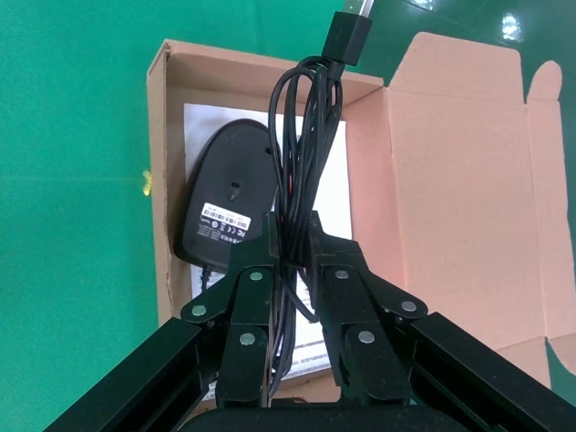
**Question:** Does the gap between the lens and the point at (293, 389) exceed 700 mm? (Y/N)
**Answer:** N

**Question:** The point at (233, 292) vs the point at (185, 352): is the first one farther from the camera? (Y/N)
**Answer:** Y

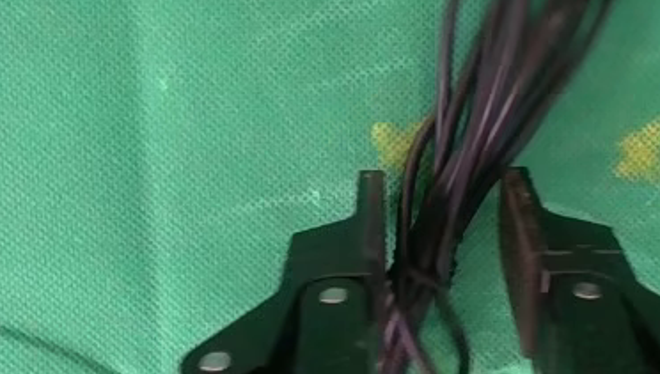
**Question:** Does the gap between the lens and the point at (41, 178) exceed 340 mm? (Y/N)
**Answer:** N

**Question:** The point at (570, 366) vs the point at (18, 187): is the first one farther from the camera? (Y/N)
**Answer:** N

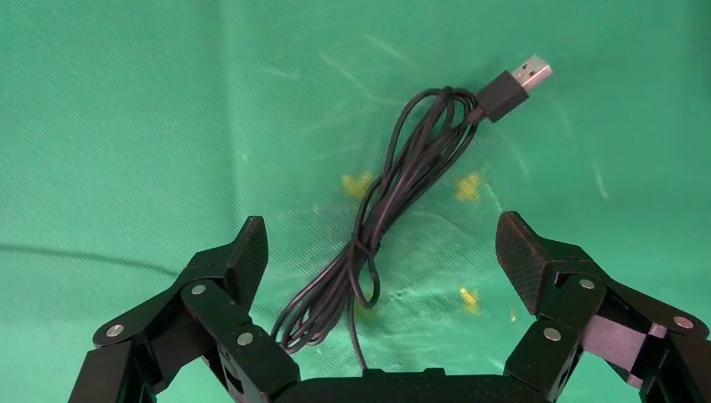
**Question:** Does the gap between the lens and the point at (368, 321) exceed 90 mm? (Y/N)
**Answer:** Y

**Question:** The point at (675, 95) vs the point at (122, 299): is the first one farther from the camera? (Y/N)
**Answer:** Y

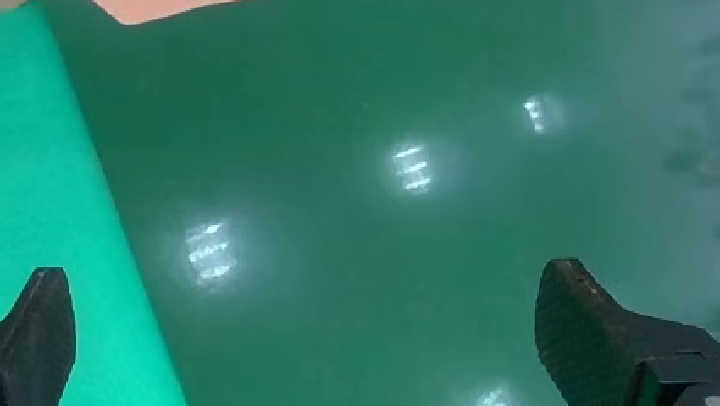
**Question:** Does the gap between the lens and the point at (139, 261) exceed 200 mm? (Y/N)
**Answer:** Y

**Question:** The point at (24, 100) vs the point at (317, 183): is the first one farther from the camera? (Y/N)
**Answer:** N

